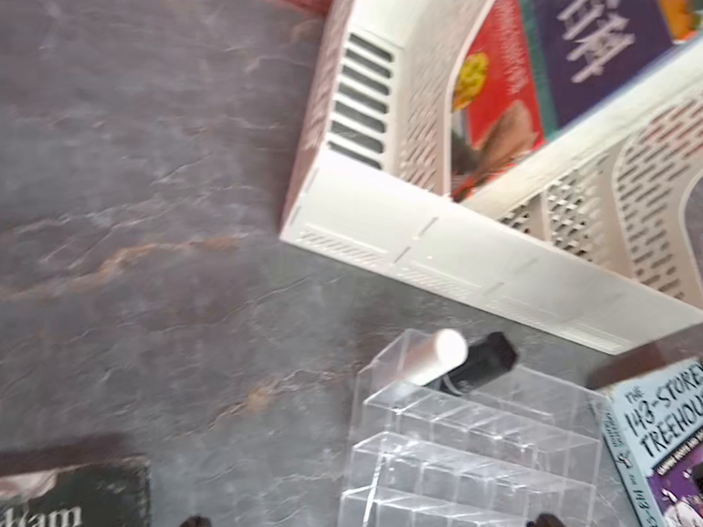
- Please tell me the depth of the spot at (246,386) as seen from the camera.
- Roughly 26.2 cm
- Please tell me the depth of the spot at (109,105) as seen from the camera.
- Roughly 31.1 cm
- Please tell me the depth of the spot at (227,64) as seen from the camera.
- Roughly 37.0 cm
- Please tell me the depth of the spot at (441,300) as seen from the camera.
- Roughly 34.8 cm
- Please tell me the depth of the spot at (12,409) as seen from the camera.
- Roughly 21.6 cm
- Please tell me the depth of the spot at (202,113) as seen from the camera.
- Roughly 33.8 cm
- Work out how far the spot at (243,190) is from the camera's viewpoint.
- Roughly 32.2 cm
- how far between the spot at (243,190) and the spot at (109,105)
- Roughly 10.1 cm
